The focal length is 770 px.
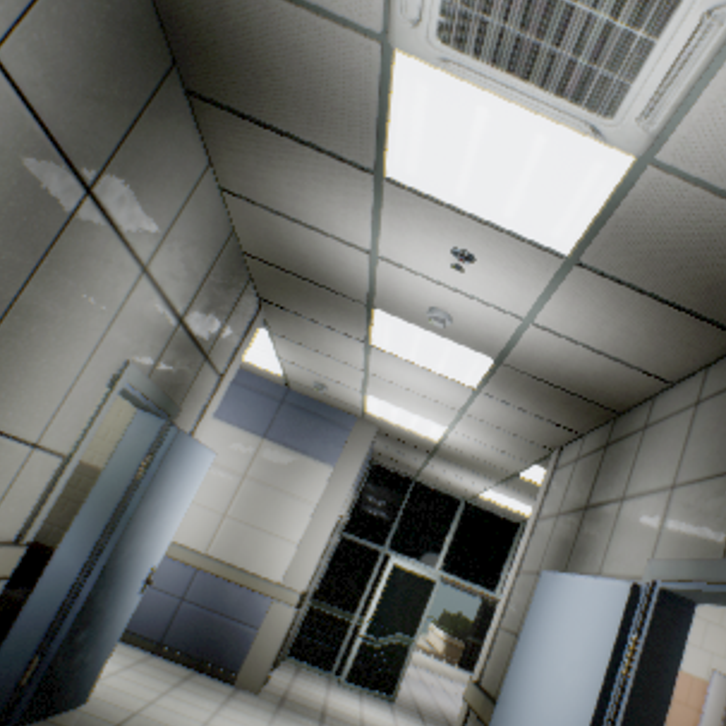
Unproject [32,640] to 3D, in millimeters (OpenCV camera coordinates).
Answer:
(-1989, 1721, 5488)

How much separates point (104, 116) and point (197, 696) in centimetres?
651

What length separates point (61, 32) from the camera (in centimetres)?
278

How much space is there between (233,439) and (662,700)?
284 inches

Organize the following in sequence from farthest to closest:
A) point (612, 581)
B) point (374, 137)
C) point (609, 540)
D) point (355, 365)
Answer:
point (355, 365), point (609, 540), point (612, 581), point (374, 137)

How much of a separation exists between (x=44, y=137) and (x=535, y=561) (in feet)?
16.1

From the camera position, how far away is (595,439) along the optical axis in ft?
19.6

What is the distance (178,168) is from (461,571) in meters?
10.1

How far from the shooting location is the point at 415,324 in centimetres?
552

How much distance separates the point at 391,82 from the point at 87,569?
4.07 meters

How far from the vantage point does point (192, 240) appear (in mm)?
4767

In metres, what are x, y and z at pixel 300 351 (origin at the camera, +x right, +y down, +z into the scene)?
(-0.54, -0.15, 7.88)

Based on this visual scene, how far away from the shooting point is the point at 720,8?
1.80m

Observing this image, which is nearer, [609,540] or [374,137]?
[374,137]

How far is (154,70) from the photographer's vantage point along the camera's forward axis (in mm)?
3456

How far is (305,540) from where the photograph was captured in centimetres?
969

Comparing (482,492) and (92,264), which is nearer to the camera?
(92,264)

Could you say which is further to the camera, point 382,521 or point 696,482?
point 382,521

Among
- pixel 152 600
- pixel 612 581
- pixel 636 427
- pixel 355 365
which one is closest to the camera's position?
pixel 612 581

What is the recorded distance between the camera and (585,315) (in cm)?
407

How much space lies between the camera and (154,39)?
334 centimetres

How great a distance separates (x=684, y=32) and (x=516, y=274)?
2113 mm

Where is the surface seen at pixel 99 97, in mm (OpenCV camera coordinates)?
(-982, -1045, 3173)
